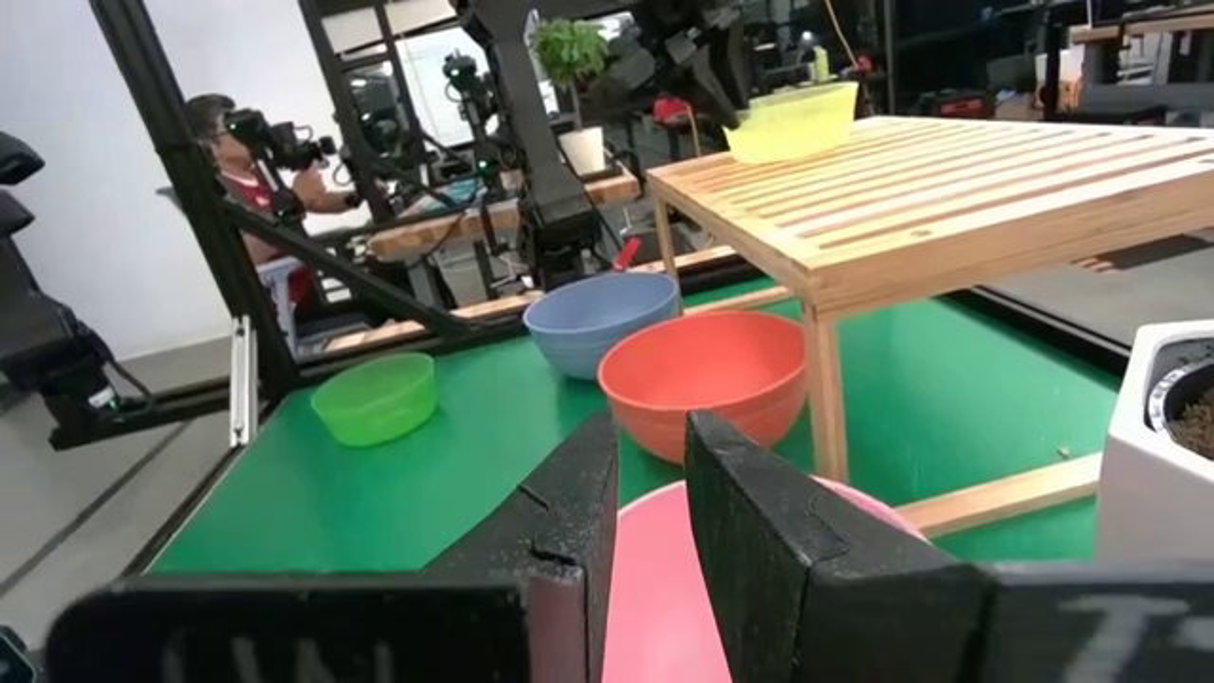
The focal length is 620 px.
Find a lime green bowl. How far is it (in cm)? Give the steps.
Location: (372, 405)
Opposite edges: (321, 420), (434, 382)
Size in pixels = √((434 − 321)² + (420 − 382)²) = 119 px
Real size ≈ 10.6 cm
Distance from the camera = focal length × real size / size in pixels = 620 × 10.6 / 119 = 55.2 cm
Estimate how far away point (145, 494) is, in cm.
276.2
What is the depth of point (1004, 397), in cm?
42.6
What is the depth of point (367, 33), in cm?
318.6
